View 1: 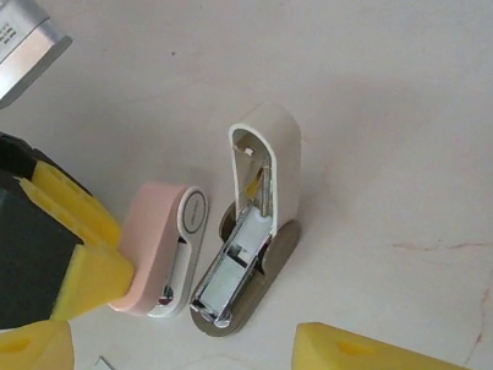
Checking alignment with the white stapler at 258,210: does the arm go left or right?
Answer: Right.
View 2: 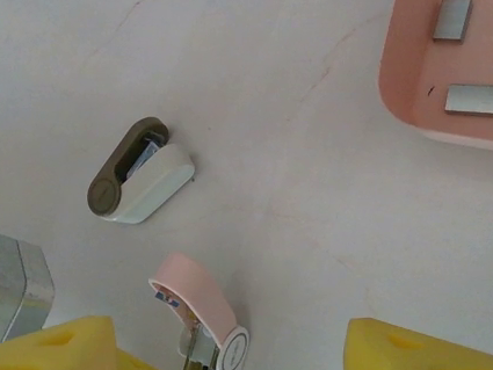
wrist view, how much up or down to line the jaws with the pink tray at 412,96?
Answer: Up: 1.2 cm.
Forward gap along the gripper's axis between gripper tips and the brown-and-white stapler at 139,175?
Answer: Approximately 16.4 cm.
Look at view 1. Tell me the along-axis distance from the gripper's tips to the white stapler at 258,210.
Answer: Approximately 11.0 cm.
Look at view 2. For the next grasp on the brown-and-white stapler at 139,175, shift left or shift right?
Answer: Left.
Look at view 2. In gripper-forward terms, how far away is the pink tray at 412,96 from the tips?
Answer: Approximately 13.5 cm.
